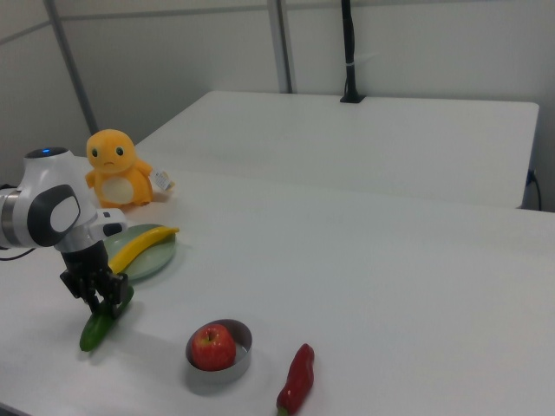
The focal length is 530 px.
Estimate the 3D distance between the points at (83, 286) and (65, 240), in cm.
12.9
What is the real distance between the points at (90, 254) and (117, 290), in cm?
8.9
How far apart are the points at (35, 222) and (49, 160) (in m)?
0.111
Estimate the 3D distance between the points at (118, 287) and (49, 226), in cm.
21.5
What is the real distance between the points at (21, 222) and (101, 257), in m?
0.201
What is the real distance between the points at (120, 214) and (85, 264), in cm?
11.0
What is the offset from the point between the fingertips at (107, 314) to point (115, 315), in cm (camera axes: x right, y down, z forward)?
2.2, -0.1, -2.0
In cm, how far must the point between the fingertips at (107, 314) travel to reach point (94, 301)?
3.8
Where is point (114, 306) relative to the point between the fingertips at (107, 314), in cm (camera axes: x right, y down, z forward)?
2.4, -2.2, -3.2
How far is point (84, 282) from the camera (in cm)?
99.5
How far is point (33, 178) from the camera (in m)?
0.828
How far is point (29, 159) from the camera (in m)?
0.849
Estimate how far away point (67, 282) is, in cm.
102.0
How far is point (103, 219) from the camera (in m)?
0.943
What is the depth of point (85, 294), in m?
1.014
